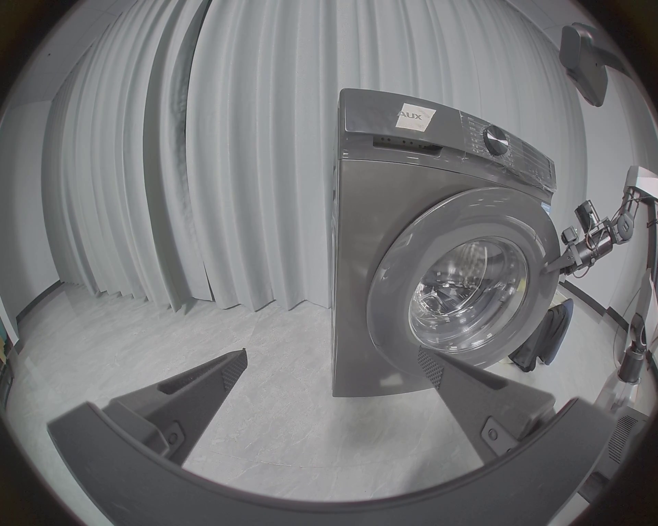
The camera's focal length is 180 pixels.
Pixel (414, 216) lies at roughly 293 millimetres from the camera.
A straight line from pixel (404, 410) to pixel (187, 184) would be 1365 millimetres long.
Pixel (395, 287) appears at a camera distance of 321 millimetres.
Between pixel (187, 184) and pixel (404, 410), the one lying at greater depth is pixel (187, 184).
